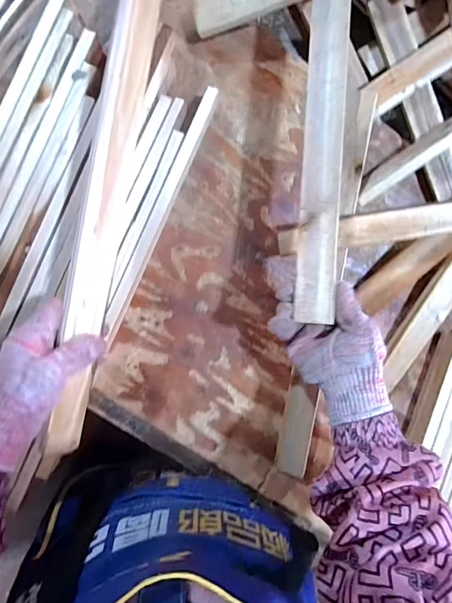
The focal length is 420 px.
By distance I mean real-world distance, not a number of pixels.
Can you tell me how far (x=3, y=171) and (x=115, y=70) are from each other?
186mm

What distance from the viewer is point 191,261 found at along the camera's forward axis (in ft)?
1.765

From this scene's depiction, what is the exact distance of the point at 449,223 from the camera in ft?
1.548

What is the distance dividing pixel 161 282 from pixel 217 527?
28.3 centimetres

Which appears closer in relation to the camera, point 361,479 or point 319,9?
point 361,479

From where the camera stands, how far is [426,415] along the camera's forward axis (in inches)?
21.44

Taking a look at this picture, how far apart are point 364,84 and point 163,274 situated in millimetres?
355

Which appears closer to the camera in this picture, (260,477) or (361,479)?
(361,479)

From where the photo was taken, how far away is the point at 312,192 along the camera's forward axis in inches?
16.18

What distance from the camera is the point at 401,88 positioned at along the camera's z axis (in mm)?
488

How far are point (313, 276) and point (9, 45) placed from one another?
1.474ft

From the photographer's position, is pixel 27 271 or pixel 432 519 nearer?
pixel 432 519

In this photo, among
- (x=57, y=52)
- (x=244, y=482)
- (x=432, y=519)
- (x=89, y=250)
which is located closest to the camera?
(x=432, y=519)

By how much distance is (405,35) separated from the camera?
1.615 ft

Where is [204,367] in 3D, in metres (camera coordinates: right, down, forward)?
(-0.027, 0.085, 0.551)

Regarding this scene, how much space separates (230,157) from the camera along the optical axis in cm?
53.3

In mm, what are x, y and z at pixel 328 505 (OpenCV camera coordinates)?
(97, 191, 401)

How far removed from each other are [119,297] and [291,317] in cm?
20.7

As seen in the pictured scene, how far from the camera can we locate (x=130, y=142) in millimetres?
430

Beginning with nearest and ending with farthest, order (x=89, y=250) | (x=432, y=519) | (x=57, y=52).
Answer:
(x=432, y=519)
(x=89, y=250)
(x=57, y=52)

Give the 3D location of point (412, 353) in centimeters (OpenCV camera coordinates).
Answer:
(24.7, 6.8, 54.1)

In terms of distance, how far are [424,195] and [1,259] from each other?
53.4 centimetres

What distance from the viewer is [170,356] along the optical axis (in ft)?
1.798
